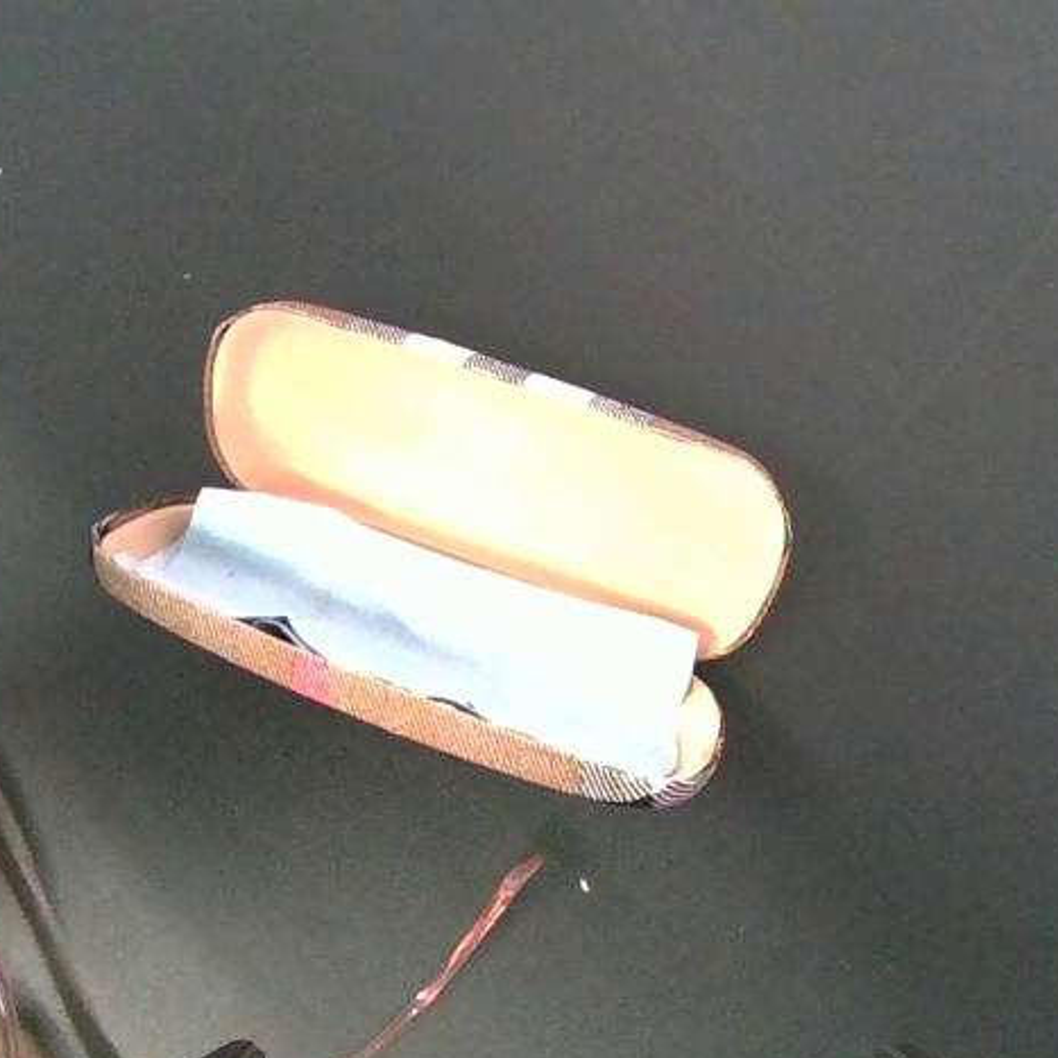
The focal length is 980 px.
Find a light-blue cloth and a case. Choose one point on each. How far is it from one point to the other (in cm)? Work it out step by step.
Light-blue cloth: at (567, 667), depth ≈ 24.2 cm
Case: at (501, 465), depth ≈ 24.8 cm
Difference in the image plane ≈ 5.3 cm
Depth difference = 24.8 - 24.2 = 0.6 cm
Distance = √(difference in the image plane² + depth difference²) = √(5.3² + 0.6²) = 5.3 cm
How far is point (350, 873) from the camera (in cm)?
24.7
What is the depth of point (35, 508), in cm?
28.5
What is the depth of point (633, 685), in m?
0.24
